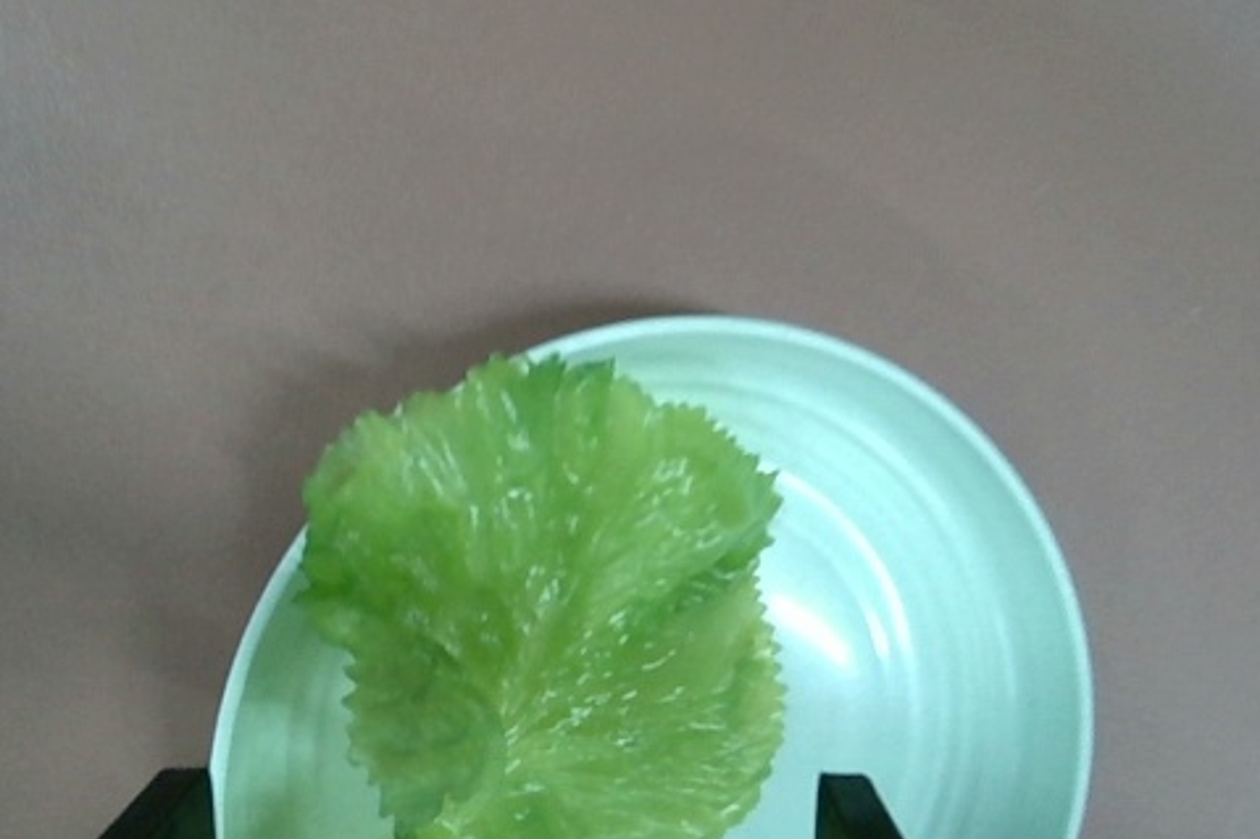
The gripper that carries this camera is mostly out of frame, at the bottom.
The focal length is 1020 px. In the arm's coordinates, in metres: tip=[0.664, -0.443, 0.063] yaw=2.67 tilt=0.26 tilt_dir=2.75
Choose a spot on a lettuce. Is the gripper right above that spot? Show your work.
Lettuce: at (543, 619)
Going straight down, the gripper lands at: (487, 769)
Offset right in the picture ≈ 0.012 m
Offset up in the picture ≈ 0.026 m
Picture right, in the arm's axes = (cos(yaw), sin(yaw)) = (cos(2.67), sin(2.67)) = (-0.891, 0.454)
Picture up, in the arm's axes = (-sin(yaw), cos(yaw)) = (-0.454, -0.891)
Move = offset right · picture right + offset up · picture up = 0.012 · (-0.891, 0.454) + 0.026 · (-0.454, -0.891) = (-0.022, -0.018) m
Goal = tip + move = (0.664, -0.443) + (-0.022, -0.018) = (0.642, -0.461) m
Distance to move = √((-0.022)² + (-0.018)²) = 0.028 m
Lined up (within 0.02 m)? 0.028 ≥ 0.02, so no
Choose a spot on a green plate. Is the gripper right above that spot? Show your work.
Green plate: at (943, 619)
Going straight down, the gripper lands at: (487, 769)
Offset right in the picture ≈ 0.113 m
Offset up in the picture ≈ 0.014 m
Picture right, in the arm's axes = (cos(yaw), sin(yaw)) = (cos(2.67), sin(2.67)) = (-0.891, 0.454)
Picture up, in the arm's axes = (-sin(yaw), cos(yaw)) = (-0.454, -0.891)
Move = offset right · picture right + offset up · picture up = 0.113 · (-0.891, 0.454) + 0.014 · (-0.454, -0.891) = (-0.107, 0.039) m
Goal = tip + move = (0.664, -0.443) + (-0.107, 0.039) = (0.557, -0.404) m
Distance to move = √((-0.107)² + 0.039²) = 0.114 m
Lined up (within 0.02 m)? 0.114 ≥ 0.02, so no
